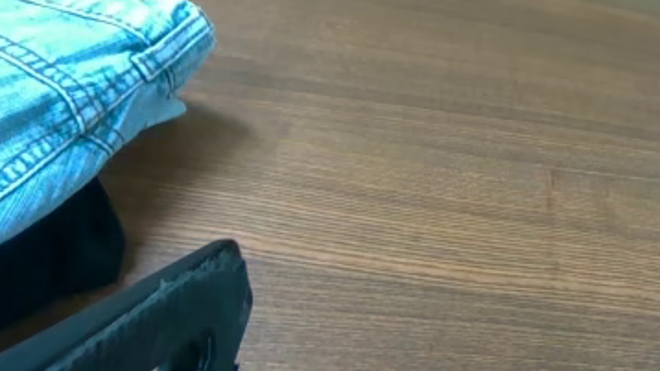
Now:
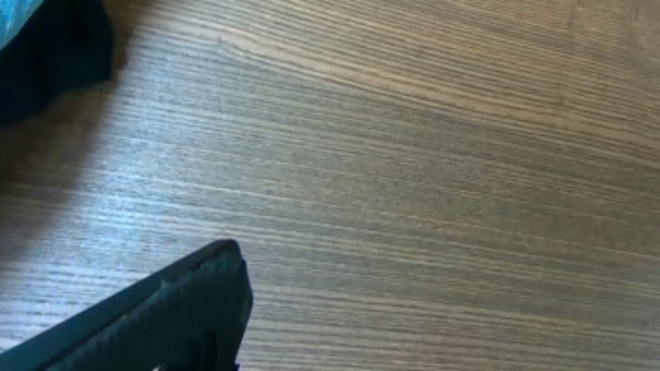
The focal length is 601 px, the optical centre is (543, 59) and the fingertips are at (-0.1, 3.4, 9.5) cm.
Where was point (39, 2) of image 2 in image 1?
[82, 184]
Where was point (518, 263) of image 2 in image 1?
out of view
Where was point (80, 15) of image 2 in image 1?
[102, 217]
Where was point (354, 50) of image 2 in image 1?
[355, 240]
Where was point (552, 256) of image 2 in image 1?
out of view
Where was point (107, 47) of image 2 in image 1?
[119, 252]
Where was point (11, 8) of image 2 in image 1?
[60, 182]
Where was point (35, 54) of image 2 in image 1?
[58, 241]
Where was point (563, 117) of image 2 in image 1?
[561, 280]
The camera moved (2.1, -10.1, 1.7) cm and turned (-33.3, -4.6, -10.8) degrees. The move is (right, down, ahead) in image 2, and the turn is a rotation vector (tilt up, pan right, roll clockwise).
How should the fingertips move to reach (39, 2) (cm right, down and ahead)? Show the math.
In image 1: (82, 184)
Lens distortion: small
With the camera's turn undone = (82, 184) rotated by (33.3, 4.6, 10.8) degrees = (135, -265)
Parallax in y = -265 − 2 = -267 px
Pixels from centre = -265 − 59 = -324 px
Depth = (focal length × move down − pixels from centre × move ahead) ÷ parallax = (601 × (-10.1) − (-324) × 1.7) ÷ (-267) = (-6070.1 − (-550.8)) ÷ (-267) = -5519.3 ÷ (-267) = 20.7 cm
Right of the camera ≈ -17.6 cm
Down from the camera ≈ -2.0 cm
From the fingertips = (right, down, depth) − fingertips = (-17.6, -2.0, 20.7) − (-0.1, 3.4, 9.5) = (-17.5, -5.4, 11.2) cm
If I closed now, would that point be between the fingertips? no
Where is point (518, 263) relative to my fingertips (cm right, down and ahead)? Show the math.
In image 1: out of view, so can't triangulate
Depth by eye ≈ 27.2 cm
Right of the camera = (x − centre x) × depth ÷ focal length = (518 − 543) × 27.2 ÷ 601 = -1.1 cm
Down from the camera = (y − centre y) × depth ÷ focal length = (263 − 59) × 27.2 ÷ 601 = 9.2 cm
From the fingertips = (right, down, depth) − fingertips = (-1.1, 9.2, 27.2) − (-0.1, 3.4, 9.5) = (-1.0, 5.8, 17.7) cm
If I closed now, would that point be between the fingertips? no
